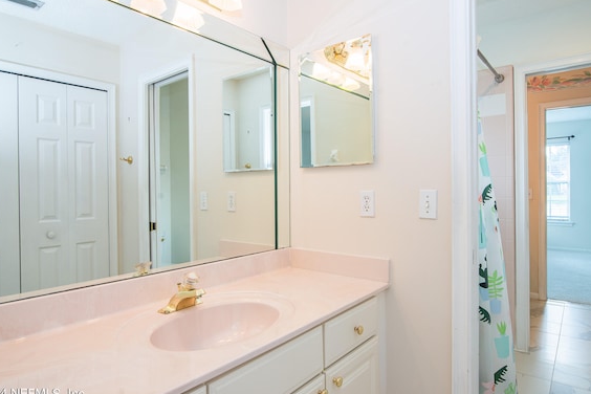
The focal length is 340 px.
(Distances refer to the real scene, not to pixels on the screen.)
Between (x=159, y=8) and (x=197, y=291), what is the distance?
103 centimetres

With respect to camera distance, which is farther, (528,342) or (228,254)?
(528,342)

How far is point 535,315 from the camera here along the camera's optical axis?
126 inches

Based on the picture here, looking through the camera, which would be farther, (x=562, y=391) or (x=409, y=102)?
(x=562, y=391)

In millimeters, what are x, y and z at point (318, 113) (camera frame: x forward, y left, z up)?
(1671, -113, 416)

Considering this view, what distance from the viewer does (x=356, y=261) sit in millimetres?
1505

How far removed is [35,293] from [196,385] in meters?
0.58

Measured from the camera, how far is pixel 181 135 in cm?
142

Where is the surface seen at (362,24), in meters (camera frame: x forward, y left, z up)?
(1.48, -0.30, 0.77)

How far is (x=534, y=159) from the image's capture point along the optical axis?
3665 millimetres

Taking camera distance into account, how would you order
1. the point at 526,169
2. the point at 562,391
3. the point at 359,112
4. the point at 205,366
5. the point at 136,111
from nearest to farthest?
the point at 205,366
the point at 136,111
the point at 359,112
the point at 562,391
the point at 526,169

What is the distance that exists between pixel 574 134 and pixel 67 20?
7583 mm

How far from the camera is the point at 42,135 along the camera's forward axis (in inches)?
39.0

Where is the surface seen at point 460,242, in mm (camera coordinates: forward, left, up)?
(1226, -605, -166)

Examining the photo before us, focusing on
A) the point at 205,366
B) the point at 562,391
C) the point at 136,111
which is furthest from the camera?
the point at 562,391

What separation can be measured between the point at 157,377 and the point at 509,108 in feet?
9.21

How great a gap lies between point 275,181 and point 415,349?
3.27ft

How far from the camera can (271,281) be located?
1.49 metres

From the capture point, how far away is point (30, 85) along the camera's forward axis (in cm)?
97

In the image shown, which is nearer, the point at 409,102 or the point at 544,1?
the point at 409,102

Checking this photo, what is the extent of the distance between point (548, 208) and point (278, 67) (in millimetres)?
7017

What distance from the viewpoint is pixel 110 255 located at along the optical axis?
3.74ft

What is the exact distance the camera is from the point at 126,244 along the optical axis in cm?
119
